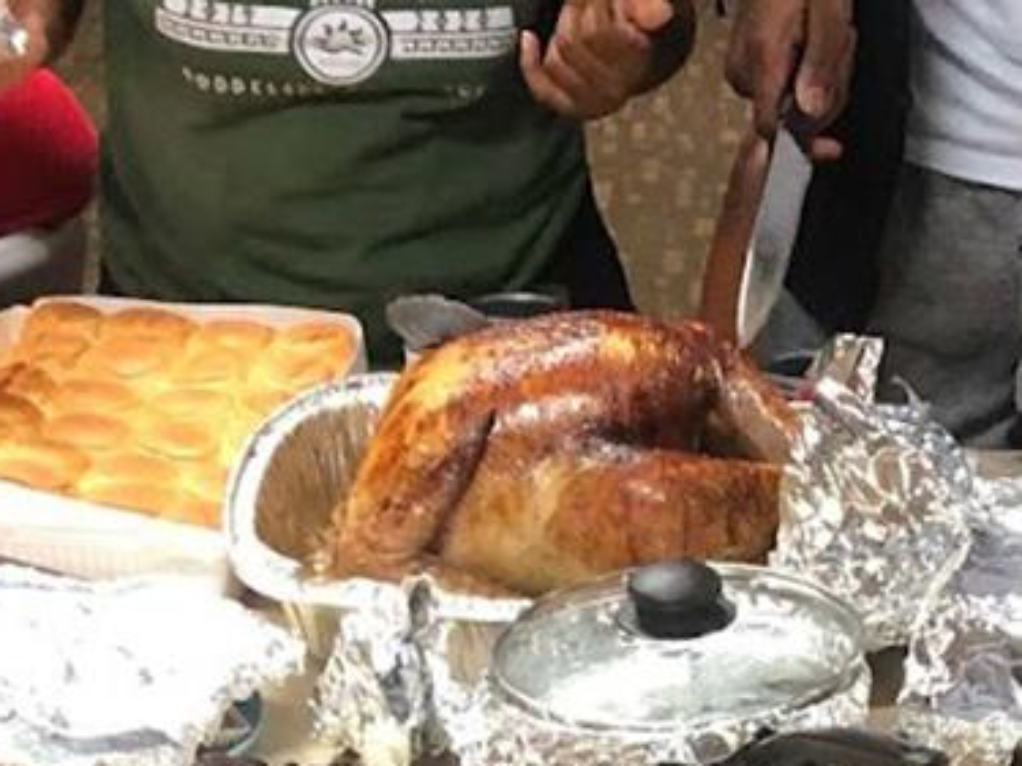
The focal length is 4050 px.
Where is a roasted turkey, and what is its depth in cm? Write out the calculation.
Position in the image: (565, 453)
Edge pixels: (347, 497), (788, 421)
Size in pixels = sqrt((788 - 347)**2 + (497 - 421)**2) = 448 px
Real size ~ 25.3 cm
Depth = focal length * real size / size in pixels = 4050 * 25.3 / 448 = 228.7 cm
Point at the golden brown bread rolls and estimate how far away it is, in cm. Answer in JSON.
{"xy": [126, 402], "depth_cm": 256.1}
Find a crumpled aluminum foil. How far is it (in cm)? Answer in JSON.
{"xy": [23, 682], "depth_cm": 220.7}
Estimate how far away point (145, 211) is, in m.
2.96
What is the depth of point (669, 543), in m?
2.26
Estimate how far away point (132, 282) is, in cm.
301.1
